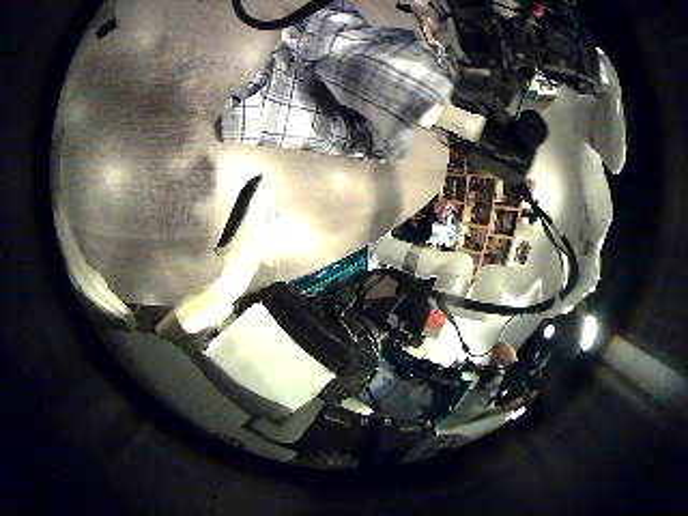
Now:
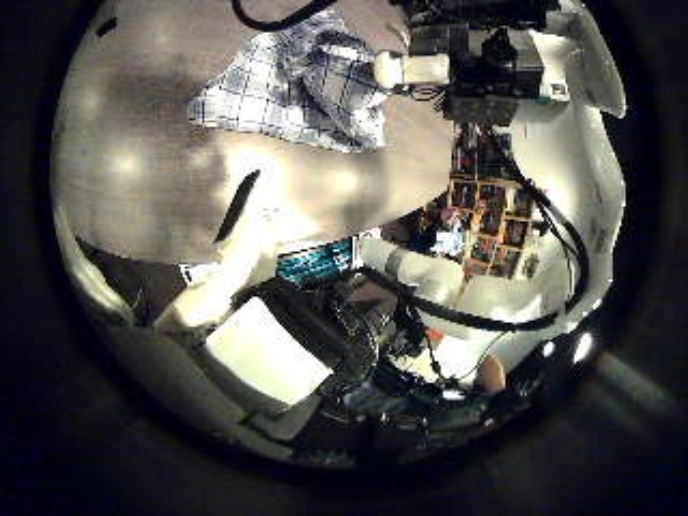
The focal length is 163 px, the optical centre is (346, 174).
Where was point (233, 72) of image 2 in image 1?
[279, 78]
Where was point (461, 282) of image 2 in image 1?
[472, 273]
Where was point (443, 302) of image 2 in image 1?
[463, 289]
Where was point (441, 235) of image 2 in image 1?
[437, 228]
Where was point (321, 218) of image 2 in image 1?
[353, 227]
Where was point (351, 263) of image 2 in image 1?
[367, 264]
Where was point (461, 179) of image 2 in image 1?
[451, 173]
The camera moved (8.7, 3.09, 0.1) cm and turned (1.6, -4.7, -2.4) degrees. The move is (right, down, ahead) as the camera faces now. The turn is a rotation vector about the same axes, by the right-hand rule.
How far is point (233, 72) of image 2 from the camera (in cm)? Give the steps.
Match in image 1: (279, 78)
Lens distortion: too large to triangulate
Depth by eye ≈ 15.4 cm
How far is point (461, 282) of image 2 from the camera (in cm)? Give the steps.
Match in image 1: (472, 273)
Lens distortion: too large to triangulate
Depth by eye ≈ 28.1 cm
